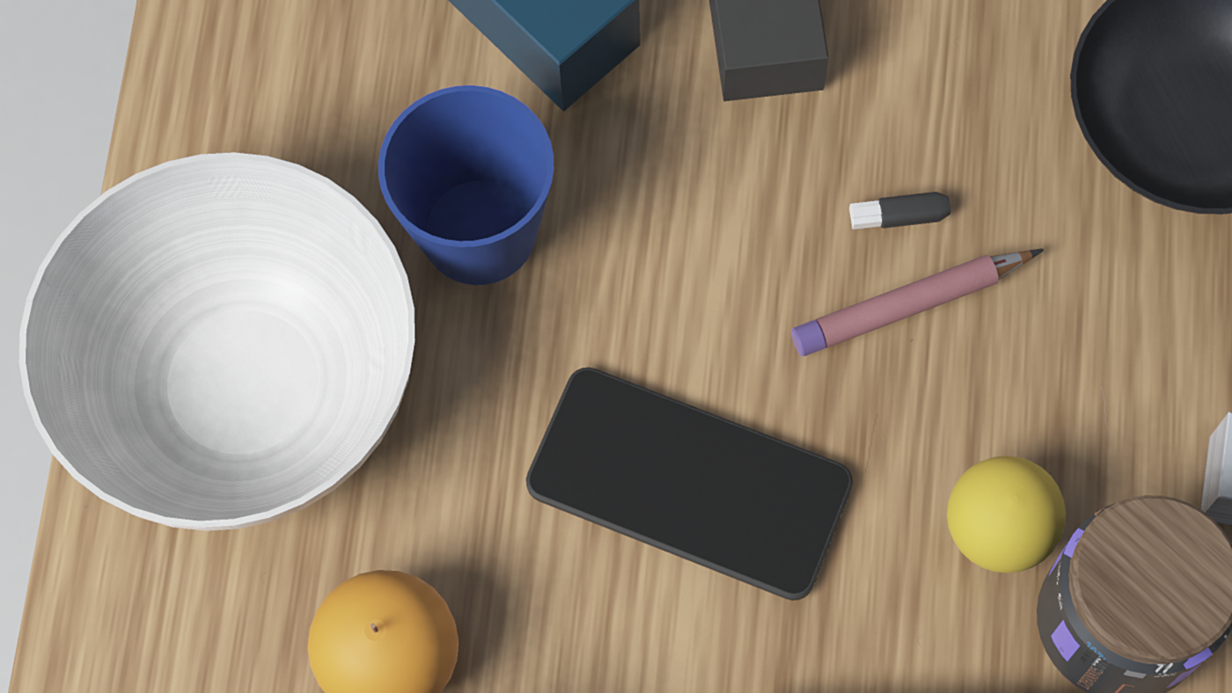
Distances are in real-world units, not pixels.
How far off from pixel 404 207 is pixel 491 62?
122 mm

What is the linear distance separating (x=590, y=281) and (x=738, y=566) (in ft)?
0.558

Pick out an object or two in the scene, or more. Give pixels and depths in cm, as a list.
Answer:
- bowl [217, 341]: 120.8 cm
- marker [906, 301]: 119.6 cm

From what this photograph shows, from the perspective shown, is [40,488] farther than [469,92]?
Yes

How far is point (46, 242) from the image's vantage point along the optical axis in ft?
6.517

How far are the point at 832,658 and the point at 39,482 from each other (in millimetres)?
958

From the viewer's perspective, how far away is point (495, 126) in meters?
1.184

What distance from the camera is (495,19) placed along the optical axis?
1.228 metres

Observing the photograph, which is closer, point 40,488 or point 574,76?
point 574,76

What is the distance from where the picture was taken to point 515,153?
3.925ft

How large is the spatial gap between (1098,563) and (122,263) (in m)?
0.502

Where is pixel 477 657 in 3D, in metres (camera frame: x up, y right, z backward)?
(-0.152, -0.068, -1.156)

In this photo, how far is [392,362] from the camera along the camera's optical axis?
3.824 feet

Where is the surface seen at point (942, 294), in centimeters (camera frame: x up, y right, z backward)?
(2.7, 16.5, -119.8)

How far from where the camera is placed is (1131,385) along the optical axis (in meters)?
1.195

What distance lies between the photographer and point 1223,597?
3.485 ft

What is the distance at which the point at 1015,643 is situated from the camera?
45.42 inches

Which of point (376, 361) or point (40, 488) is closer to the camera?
point (376, 361)
